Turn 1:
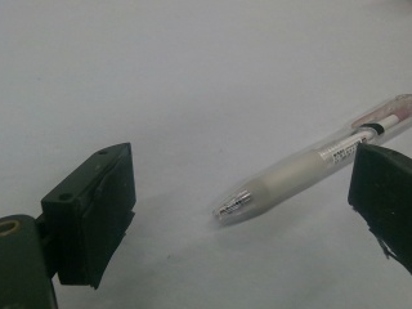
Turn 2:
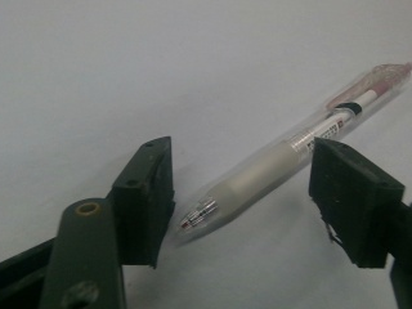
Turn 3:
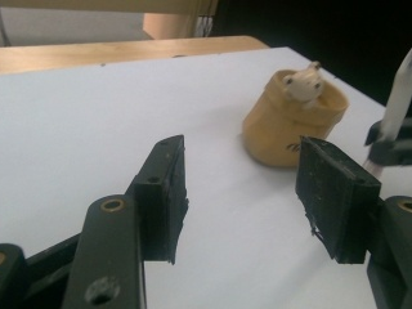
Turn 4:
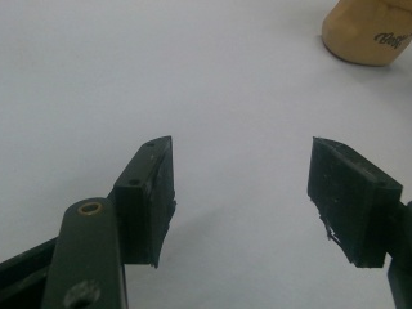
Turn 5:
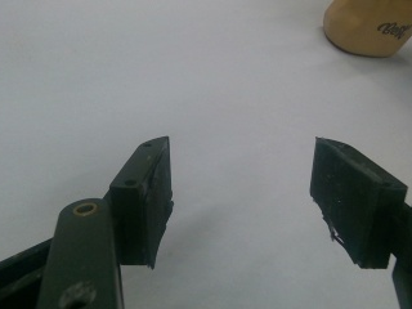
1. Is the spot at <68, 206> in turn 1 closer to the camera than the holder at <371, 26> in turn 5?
yes
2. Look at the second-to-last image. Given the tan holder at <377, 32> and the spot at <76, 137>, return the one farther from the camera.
the tan holder at <377, 32>
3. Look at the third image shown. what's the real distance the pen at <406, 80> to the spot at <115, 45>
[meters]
0.413 meters
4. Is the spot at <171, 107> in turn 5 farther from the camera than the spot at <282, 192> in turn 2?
yes
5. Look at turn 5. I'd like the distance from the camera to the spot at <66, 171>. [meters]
0.141 meters
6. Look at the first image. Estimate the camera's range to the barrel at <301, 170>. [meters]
0.130 meters
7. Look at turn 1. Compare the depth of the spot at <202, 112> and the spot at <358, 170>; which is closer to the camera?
the spot at <358, 170>
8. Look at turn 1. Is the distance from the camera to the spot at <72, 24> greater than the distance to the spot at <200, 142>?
yes
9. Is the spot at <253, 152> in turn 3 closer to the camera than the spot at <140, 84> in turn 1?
no
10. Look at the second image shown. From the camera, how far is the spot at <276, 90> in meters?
0.141 meters
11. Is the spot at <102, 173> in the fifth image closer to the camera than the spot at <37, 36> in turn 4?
yes
